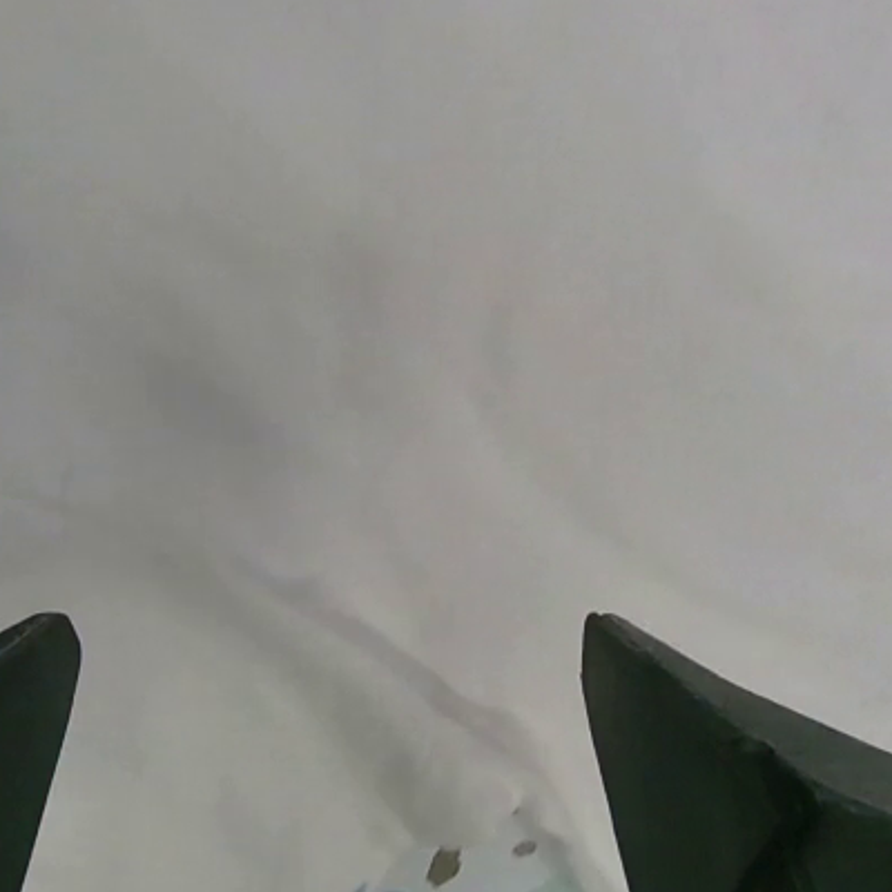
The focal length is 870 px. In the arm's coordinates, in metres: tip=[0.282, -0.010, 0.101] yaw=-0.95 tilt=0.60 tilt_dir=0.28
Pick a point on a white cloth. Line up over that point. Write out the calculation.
White cloth: at (326, 320)
Going straight down, the gripper lands at: (262, 485)
Error right in the picture ≈ 0.018 m
Error up in the picture ≈ 0.044 m
Picture right, in the arm's axes = (cos(yaw), sin(yaw)) = (cos(-0.95), sin(-0.95)) = (0.582, -0.813)
Picture up, in the arm's axes = (-sin(yaw), cos(yaw)) = (0.813, 0.582)
Move = error right × picture right + error up × picture up = 0.018 × (0.582, -0.813) + 0.044 × (0.813, 0.582) = (0.046, 0.011) m
New position = tip + move = (0.282, -0.010) + (0.046, 0.011) = (0.328, 0.001) m
Distance to move = √(0.046² + 0.011²) = 0.047 m
Lined up to begin with (within 0.02 m)? 0.047 ≥ 0.02, so no
